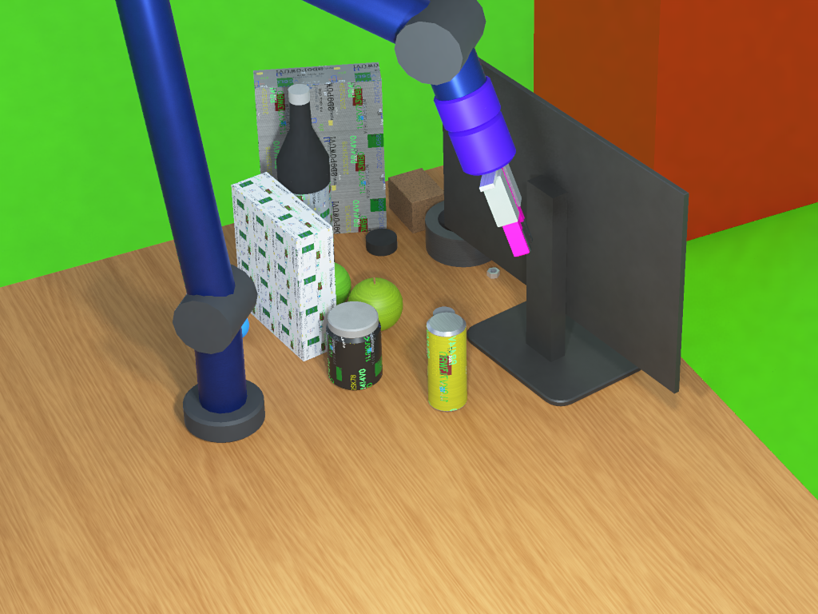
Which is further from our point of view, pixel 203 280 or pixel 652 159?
pixel 652 159

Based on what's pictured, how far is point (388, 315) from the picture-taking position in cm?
346.2

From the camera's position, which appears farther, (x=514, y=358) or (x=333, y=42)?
(x=333, y=42)

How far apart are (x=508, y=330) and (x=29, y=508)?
726 millimetres

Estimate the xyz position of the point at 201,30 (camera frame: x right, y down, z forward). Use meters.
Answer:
(-0.485, -0.646, 5.785)

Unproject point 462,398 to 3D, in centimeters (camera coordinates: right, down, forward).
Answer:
(7.3, 12.4, 334.1)

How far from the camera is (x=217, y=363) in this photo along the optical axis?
128.00 inches

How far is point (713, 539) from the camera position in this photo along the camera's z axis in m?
3.123

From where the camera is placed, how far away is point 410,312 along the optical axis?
353.8cm

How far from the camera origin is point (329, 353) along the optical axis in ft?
11.067

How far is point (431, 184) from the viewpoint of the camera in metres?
3.708

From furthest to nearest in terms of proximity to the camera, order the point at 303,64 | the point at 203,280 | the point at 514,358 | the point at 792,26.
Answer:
the point at 303,64, the point at 792,26, the point at 514,358, the point at 203,280

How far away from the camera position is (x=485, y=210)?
3.465m

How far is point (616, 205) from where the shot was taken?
10.467ft

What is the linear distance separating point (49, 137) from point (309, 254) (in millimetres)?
2179

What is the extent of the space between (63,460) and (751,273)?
202.0 cm

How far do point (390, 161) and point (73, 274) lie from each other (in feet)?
5.734
